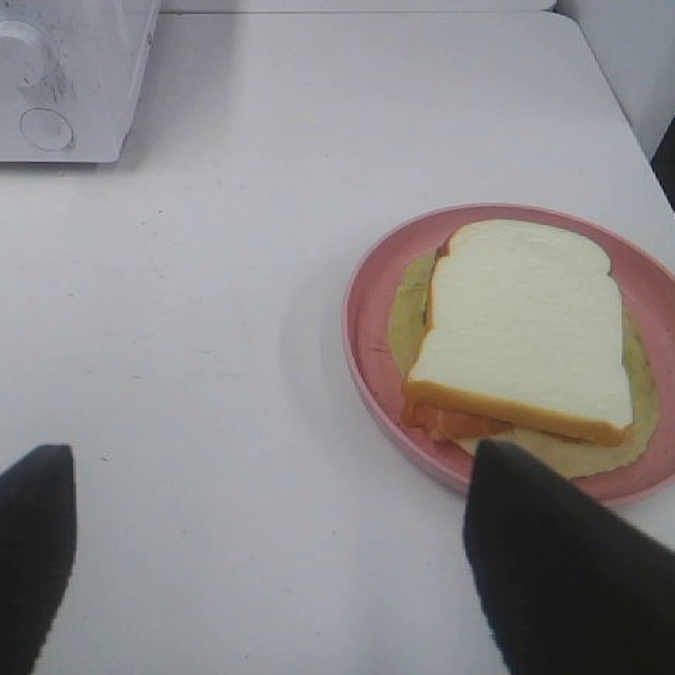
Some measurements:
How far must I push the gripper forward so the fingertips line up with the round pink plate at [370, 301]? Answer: 30.3 centimeters
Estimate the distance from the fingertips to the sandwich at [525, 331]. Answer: 28.6 centimeters
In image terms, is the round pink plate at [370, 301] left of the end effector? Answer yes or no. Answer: No
